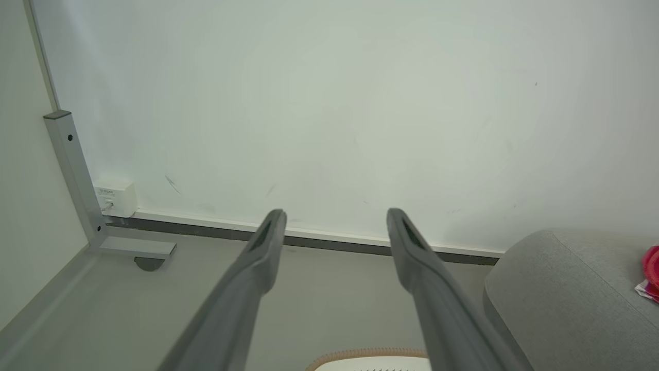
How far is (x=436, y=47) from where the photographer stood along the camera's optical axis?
1.774 ft

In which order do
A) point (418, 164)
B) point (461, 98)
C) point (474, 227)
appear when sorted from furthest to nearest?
point (474, 227)
point (418, 164)
point (461, 98)

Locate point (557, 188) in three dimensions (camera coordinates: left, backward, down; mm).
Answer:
(-715, -757, -28)

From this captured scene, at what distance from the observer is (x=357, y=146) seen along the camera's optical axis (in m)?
0.652

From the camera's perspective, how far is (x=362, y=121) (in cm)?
61.9

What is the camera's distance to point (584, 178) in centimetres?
73.9

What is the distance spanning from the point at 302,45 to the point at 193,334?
58.9 centimetres

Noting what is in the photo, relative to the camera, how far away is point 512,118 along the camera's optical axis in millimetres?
633

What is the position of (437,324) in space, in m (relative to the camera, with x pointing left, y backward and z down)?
(-0.028, -0.064, 0.033)

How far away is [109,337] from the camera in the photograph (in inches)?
19.32

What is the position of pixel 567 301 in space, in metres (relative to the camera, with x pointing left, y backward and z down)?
(-0.451, -0.452, 0.196)

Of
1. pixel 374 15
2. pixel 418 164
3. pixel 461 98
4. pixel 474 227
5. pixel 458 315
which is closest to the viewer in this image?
pixel 458 315

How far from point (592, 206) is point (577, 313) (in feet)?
1.961

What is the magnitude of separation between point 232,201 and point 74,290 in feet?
1.360

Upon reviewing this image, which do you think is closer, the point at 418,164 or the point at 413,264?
the point at 413,264

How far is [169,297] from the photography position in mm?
592

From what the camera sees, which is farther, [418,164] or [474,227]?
[474,227]

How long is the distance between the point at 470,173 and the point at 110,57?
0.932 m

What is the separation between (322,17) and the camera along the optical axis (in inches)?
19.73

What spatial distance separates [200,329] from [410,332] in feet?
2.292

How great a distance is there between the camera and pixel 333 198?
0.733 m

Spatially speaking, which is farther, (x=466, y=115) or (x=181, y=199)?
(x=181, y=199)

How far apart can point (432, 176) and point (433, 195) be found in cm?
6.3
